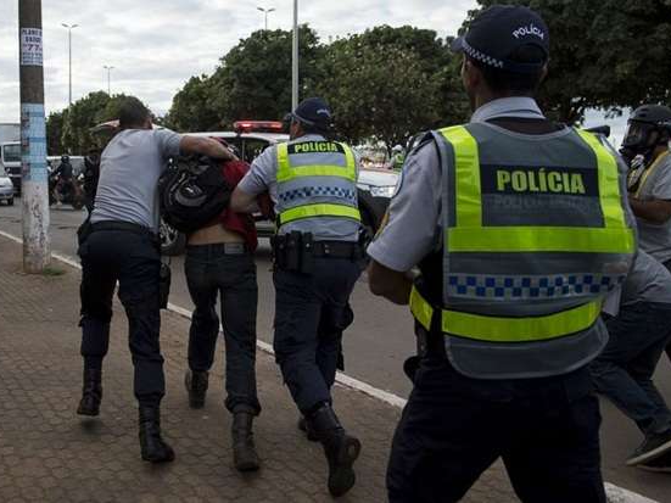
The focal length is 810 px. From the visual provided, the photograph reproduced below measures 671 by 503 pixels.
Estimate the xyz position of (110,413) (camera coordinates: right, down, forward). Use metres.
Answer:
(-1.31, 0.94, 4.73)

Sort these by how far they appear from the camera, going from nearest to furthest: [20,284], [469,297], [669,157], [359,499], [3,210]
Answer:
[469,297] < [359,499] < [669,157] < [20,284] < [3,210]

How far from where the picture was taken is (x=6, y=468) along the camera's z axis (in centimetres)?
392

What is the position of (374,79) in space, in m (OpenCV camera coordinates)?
(1.74, -7.68, 36.27)

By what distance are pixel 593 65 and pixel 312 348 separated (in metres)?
23.1

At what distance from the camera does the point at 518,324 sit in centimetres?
209

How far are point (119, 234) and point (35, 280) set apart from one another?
5876 millimetres

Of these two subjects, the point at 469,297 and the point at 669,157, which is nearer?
the point at 469,297

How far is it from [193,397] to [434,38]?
152ft

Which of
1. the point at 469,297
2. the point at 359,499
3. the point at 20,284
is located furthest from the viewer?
the point at 20,284

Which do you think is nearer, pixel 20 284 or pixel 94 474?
pixel 94 474

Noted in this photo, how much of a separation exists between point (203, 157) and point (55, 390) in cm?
199

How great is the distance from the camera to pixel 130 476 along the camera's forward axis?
386 centimetres

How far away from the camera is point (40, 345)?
6.31 meters

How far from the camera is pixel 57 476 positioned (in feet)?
12.6

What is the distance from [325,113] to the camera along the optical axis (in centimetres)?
427

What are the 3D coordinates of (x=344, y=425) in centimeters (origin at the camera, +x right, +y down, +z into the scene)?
(5, 99, 462)

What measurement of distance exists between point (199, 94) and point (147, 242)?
5306 cm

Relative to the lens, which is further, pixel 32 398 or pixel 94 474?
pixel 32 398

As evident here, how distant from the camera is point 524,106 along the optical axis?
2.18 metres

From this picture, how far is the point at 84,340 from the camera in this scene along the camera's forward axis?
461 centimetres

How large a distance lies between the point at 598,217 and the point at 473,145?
400mm

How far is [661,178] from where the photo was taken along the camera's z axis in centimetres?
444
